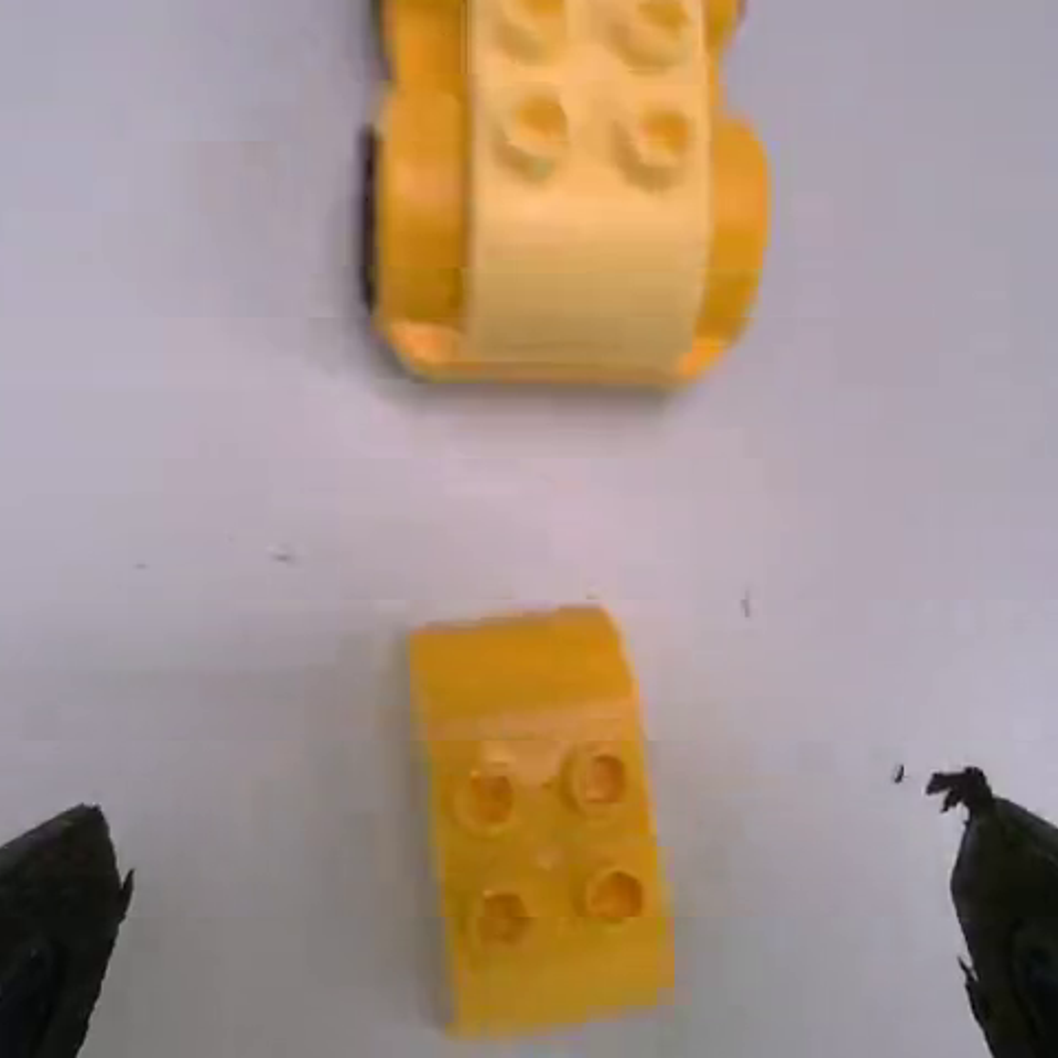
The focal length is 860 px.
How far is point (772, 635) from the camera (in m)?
0.15
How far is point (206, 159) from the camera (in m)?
0.14
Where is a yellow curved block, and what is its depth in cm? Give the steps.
Position in the image: (571, 199)
Edges: (373, 192), (768, 192)
Size in pixels = 768 - 373 = 395 px
Physical size: about 5.5 cm
Depth = focal length * physical size / size in pixels = 860 * 5.5 / 395 = 12.0 cm
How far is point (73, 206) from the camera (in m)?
0.14
